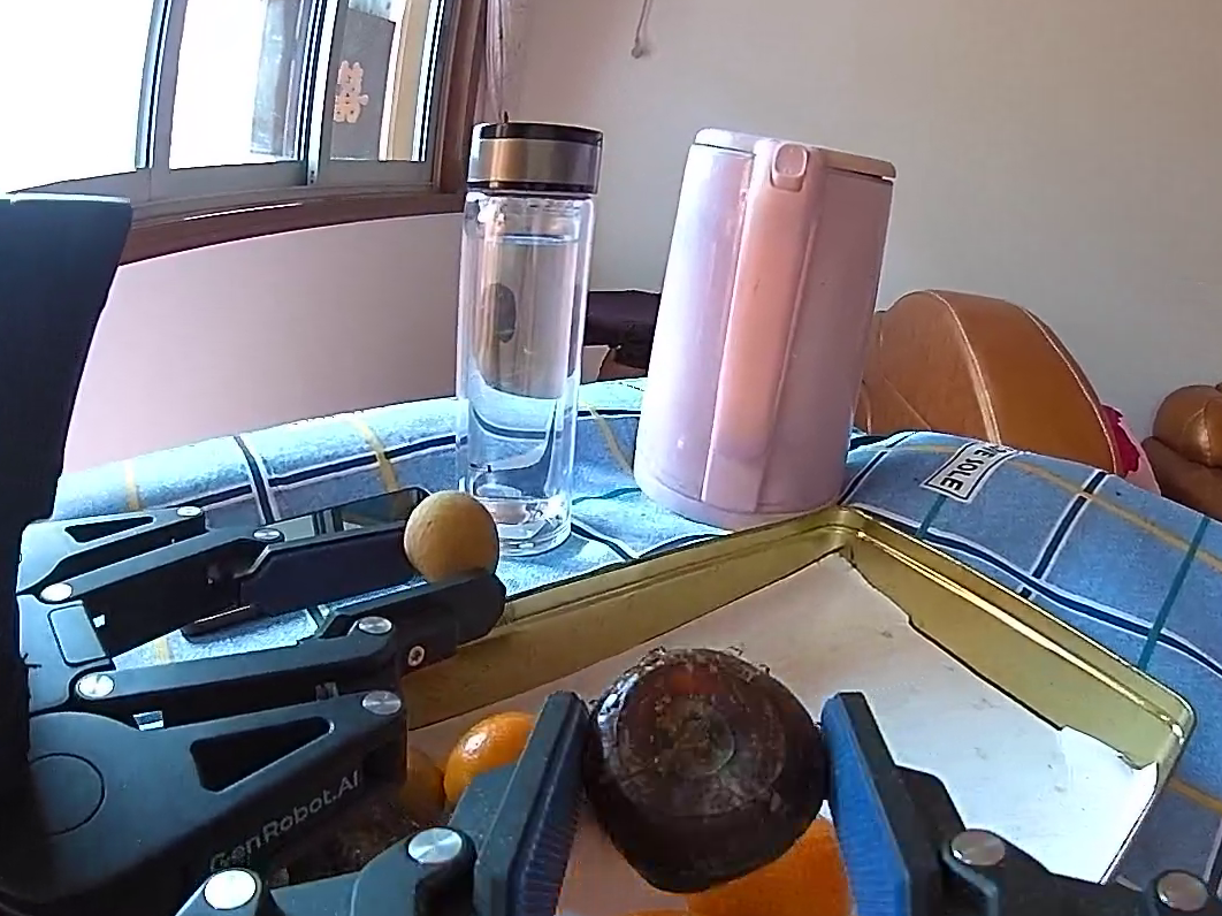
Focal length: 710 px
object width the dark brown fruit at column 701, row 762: 4 cm
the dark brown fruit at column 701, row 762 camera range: 11 cm
